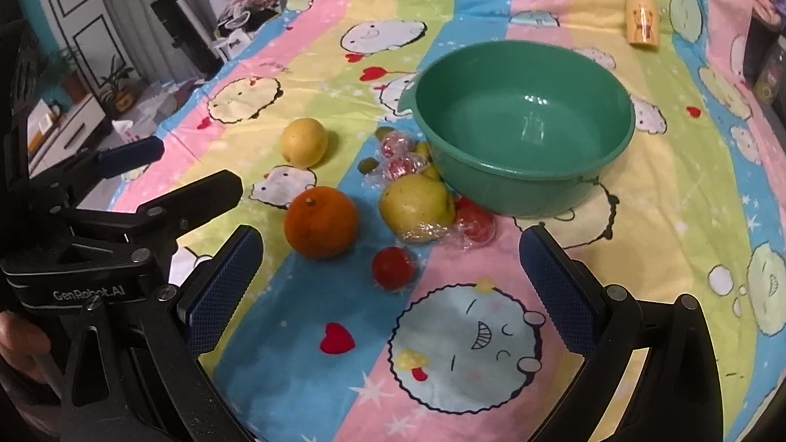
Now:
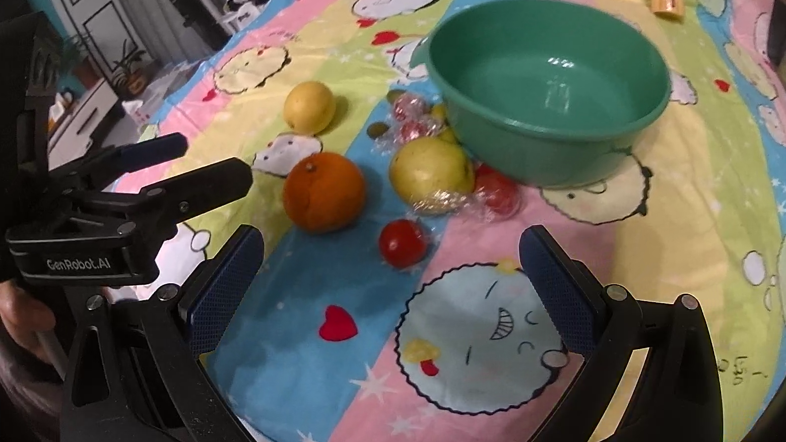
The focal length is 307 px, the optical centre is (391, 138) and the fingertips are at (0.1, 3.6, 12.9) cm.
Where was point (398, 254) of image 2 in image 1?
[389, 277]
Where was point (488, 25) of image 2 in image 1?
[469, 66]
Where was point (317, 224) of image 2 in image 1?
[315, 251]
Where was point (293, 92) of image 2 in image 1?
[288, 127]
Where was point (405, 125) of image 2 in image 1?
[392, 162]
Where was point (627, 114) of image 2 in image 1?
[595, 149]
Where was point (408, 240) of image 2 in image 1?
[397, 265]
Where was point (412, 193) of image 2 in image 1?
[400, 224]
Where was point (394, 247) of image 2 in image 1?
[385, 271]
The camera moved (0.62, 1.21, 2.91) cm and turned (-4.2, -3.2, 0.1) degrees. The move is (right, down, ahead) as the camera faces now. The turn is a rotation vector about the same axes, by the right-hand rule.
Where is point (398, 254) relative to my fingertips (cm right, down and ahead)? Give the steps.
Same point in image 1: (389, 277)
Lens distortion: small
With the camera's turn undone = (389, 277) rotated by (4.2, 3.2, -0.1) degrees = (406, 251)
Parallax in x = 406 - 398 = 8 px, too small to triangulate
Depth: about 18.5 cm
Right of the camera: about 0.5 cm
Down from the camera: about 7.4 cm
From the fingertips = (right, down, depth) - fingertips = (0.5, 7.4, 18.5) - (0.1, 3.6, 12.9) = (0.4, 3.8, 5.6) cm
Is that point where the fingertips would close? no
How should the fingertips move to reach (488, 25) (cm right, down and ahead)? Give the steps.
Same point in image 1: (469, 66)
Lens distortion: too large to triangulate
Depth: about 28.9 cm
Right of the camera: about 10.0 cm
Down from the camera: about -11.6 cm
From the fingertips = (right, down, depth) - fingertips = (10.0, -11.6, 28.9) - (0.1, 3.6, 12.9) = (9.9, -15.2, 16.0) cm
Is that point where the fingertips would close? no
